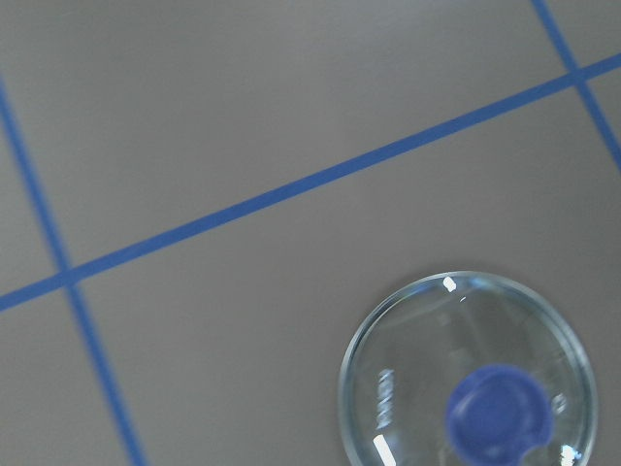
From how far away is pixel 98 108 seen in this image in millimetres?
326

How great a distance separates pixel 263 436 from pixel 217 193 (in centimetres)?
17.1

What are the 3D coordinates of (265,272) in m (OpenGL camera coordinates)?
(-0.032, -0.026, -0.318)

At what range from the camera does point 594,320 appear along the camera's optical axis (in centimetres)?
32.3

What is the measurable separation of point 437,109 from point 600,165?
0.129 m

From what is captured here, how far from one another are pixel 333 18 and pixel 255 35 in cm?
6.0

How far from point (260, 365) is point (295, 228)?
0.322 ft

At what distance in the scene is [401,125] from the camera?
33.3 cm

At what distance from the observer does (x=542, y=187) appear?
0.332m

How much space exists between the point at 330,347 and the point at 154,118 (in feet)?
0.677

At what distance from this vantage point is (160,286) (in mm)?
314

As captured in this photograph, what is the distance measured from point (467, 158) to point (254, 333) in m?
0.199

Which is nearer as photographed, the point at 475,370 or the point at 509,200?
the point at 475,370

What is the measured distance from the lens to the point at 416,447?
0.308 meters

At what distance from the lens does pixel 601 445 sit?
313 mm

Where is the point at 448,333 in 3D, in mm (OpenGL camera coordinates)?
(97, -69, -318)

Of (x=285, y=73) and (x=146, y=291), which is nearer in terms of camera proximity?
(x=146, y=291)

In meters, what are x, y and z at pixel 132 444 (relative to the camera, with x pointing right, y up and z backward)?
(-0.120, -0.141, -0.302)

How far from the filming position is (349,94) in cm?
33.4

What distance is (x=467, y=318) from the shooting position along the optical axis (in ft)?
1.047

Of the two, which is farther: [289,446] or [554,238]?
[554,238]
